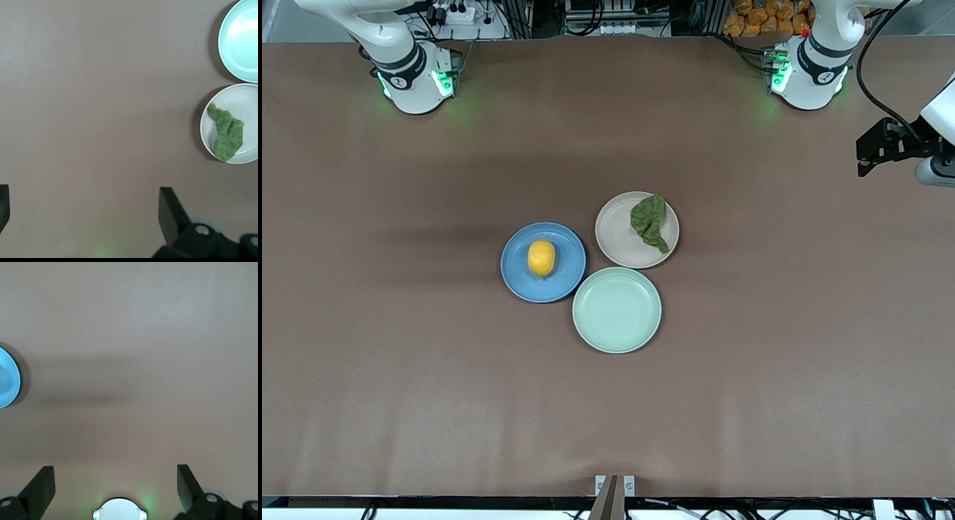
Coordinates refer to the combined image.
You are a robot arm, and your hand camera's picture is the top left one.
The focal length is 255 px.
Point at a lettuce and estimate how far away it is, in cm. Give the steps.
Pixel: (227, 132)
Endpoints: (224, 110), (230, 158)
Size in pixels = sqrt((230 - 224)^2 + (158 - 110)^2) = 48 px
Physical size: about 11.9 cm
Distance = focal length * physical size / size in pixels = 255 * 11.9 / 48 = 63.2 cm
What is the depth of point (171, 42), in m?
0.59
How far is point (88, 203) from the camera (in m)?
0.66
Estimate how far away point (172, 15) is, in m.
0.58
